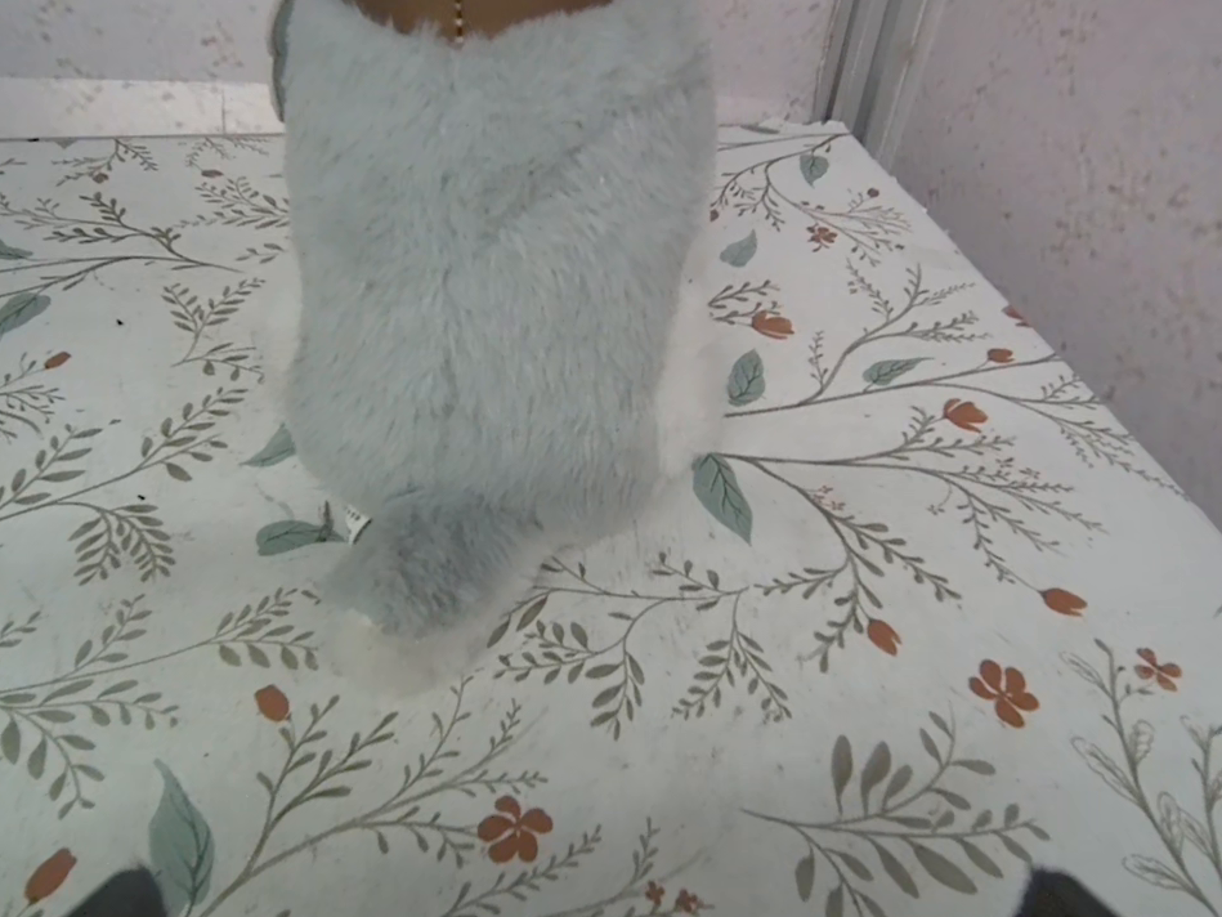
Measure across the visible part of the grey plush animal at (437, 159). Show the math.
Real size ≈ 10.4 cm
Endpoints: (285, 159), (714, 159)
Size in the image = 714 - 285 = 429 px
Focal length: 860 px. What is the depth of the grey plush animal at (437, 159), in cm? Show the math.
Distance from the camera = focal length × real size / size in the image = 860 × 10.4 / 429 = 20.8 cm
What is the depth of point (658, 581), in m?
0.238
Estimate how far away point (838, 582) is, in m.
0.242
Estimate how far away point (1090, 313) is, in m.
0.367
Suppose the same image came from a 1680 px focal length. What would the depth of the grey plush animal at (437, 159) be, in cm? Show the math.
Distance from the camera = focal length × real size / size in the image = 1680 × 10.4 / 429 = 40.7 cm
